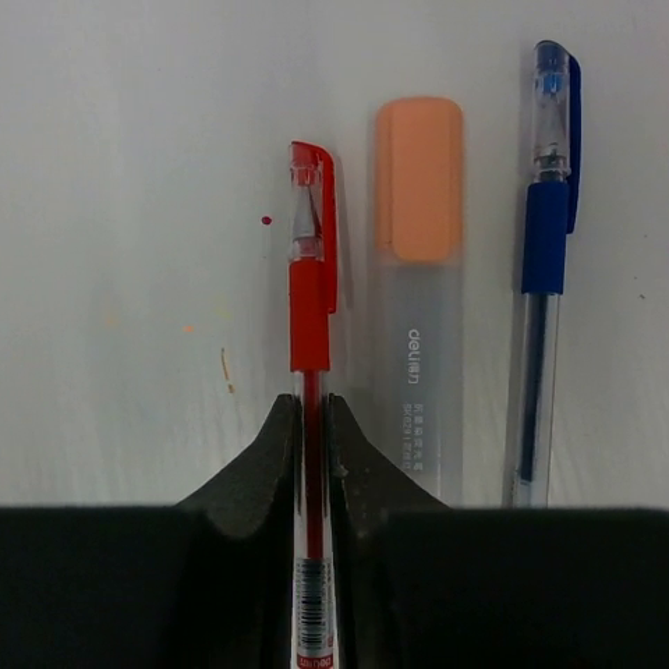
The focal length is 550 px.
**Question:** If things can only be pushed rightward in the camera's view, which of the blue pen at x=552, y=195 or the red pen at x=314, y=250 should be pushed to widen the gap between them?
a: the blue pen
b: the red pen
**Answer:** a

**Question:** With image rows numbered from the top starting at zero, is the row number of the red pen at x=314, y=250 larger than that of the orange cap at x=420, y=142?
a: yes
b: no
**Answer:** a

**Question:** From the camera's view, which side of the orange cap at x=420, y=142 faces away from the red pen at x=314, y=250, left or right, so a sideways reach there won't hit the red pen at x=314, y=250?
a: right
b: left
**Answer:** a

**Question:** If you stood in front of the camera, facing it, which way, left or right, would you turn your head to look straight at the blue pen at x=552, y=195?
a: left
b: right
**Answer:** a

